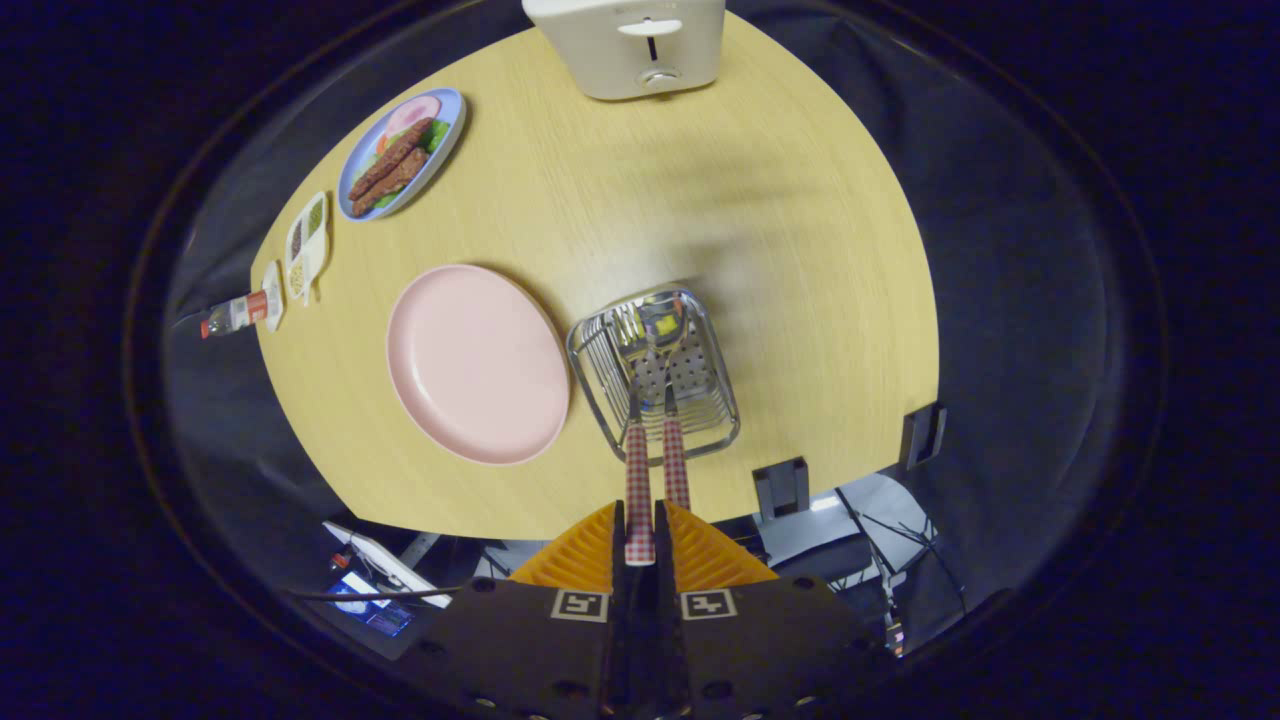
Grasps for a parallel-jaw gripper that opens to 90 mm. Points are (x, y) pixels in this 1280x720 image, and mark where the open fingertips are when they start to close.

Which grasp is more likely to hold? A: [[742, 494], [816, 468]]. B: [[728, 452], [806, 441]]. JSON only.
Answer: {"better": "A", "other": "misses"}

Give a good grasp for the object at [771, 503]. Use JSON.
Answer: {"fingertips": [[746, 499], [814, 481]]}

